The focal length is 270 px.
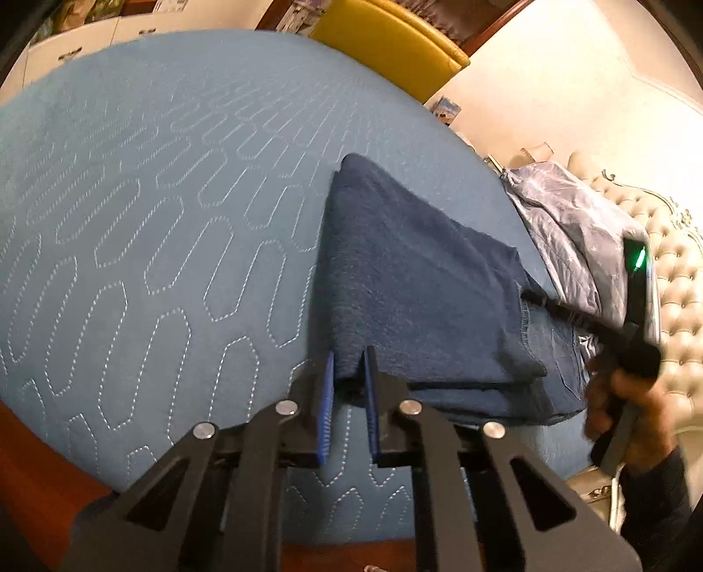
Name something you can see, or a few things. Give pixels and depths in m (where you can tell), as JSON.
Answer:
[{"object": "light blue quilted bed cover", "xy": [154, 220], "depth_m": 0.112}, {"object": "tufted cream headboard", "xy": [677, 273]}, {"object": "yellow chair", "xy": [387, 44]}, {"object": "crumpled pale blue duvet", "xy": [580, 229]}]

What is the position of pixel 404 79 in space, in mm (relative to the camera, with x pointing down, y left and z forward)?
(-1203, -302, 1166)

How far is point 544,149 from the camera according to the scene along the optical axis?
174.5 centimetres

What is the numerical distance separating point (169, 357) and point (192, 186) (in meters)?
0.10

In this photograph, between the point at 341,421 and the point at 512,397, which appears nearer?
the point at 341,421

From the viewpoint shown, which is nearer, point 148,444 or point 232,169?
point 148,444

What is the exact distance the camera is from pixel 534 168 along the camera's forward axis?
1.25 metres

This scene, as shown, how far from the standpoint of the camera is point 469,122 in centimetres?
178.0

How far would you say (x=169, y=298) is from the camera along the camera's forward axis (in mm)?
102

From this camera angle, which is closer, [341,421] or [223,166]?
[341,421]

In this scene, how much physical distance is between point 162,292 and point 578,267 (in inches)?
43.51

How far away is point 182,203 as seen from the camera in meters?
0.13

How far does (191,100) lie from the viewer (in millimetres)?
176

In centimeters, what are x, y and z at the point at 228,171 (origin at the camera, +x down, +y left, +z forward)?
(-8.5, 8.6, 16.3)

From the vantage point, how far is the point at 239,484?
4.4cm

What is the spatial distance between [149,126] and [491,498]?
0.27 m

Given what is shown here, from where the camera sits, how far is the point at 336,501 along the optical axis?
0.10 meters

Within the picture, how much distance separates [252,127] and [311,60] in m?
0.55
